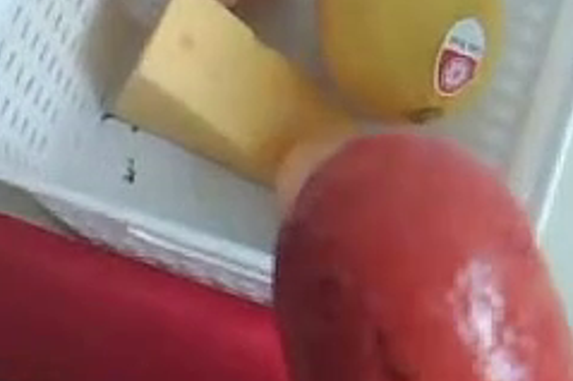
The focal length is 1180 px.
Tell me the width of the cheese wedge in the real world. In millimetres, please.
50 mm.

